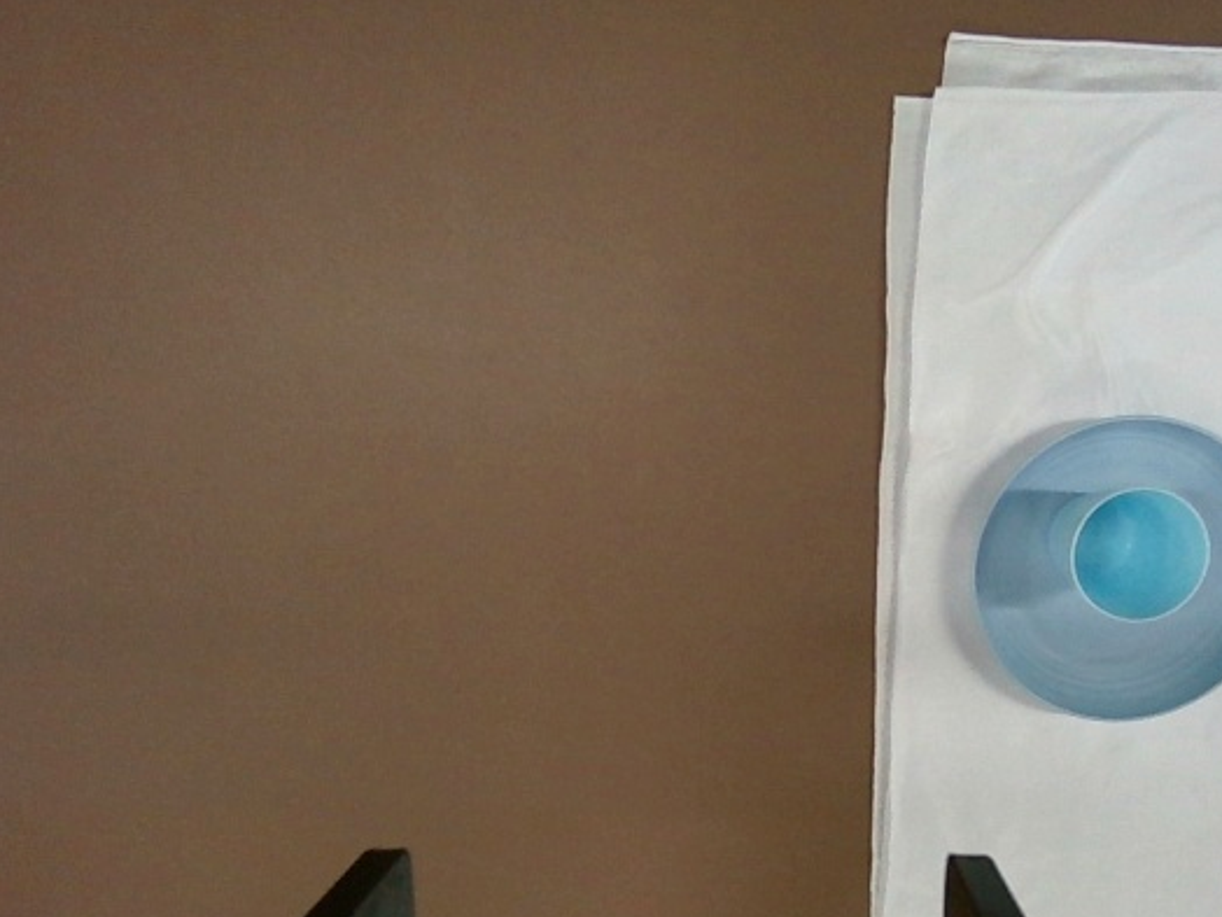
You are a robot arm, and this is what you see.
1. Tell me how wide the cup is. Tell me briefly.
The real width of the cup is roughly 0.096 m.
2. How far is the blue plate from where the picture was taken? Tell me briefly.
The distance from the camera to the blue plate is 0.591 m.
